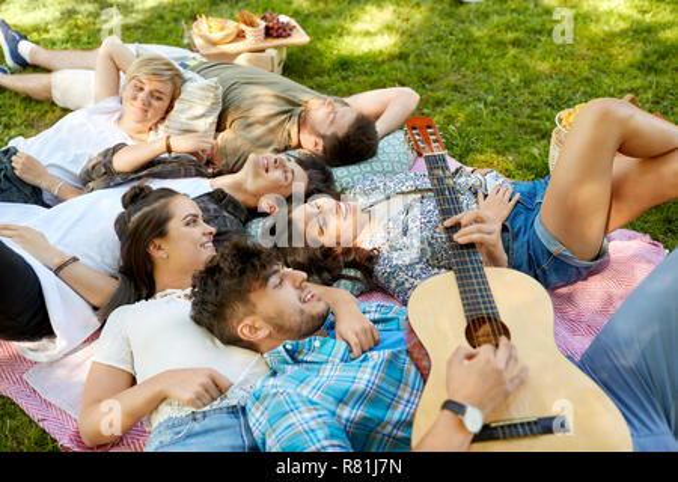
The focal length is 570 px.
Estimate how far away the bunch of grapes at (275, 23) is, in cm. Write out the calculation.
Edge pixels: (264, 26), (295, 27)
Physical span ≈ 25.5 cm
Apparent span = sqrt((295 - 264)^2 + (27 - 26)^2) = 31 px
Depth = focal length * physical span / apparent span = 570 * 25.5 / 31 = 468.9 cm
